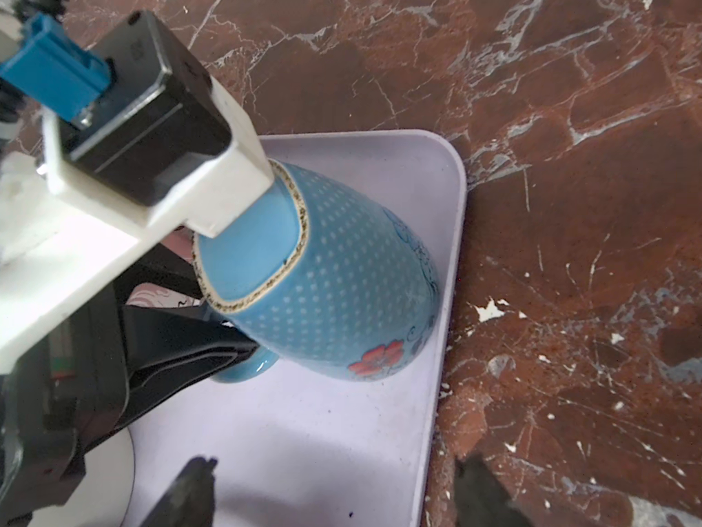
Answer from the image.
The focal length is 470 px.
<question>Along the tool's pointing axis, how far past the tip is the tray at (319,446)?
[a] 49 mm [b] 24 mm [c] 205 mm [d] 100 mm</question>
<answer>[d]</answer>
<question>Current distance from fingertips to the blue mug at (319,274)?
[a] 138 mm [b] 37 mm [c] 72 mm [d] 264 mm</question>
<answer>[c]</answer>
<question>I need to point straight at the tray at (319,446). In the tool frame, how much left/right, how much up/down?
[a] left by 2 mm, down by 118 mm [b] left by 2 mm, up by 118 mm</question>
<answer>[a]</answer>
